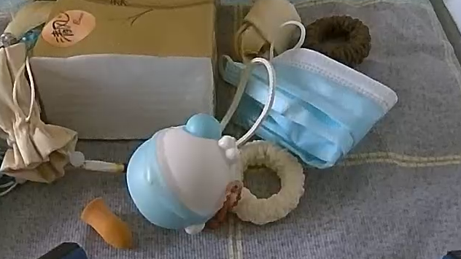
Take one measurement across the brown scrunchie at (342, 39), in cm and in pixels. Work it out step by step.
Actual size: about 4.1 cm
Opposite edges: (310, 23), (370, 50)
Size in pixels = sqrt((370 - 310)^2 + (50 - 23)^2) = 66 px
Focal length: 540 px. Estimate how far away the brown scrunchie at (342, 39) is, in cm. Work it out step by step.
Depth = focal length * actual size / size in pixels = 540 * 4.1 / 66 = 33.5 cm
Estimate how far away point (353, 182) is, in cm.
27.8
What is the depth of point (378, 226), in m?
0.259
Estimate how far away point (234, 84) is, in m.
0.293
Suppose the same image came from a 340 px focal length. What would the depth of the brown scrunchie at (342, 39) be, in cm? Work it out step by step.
Depth = focal length * actual size / size in pixels = 340 * 4.1 / 66 = 21.1 cm
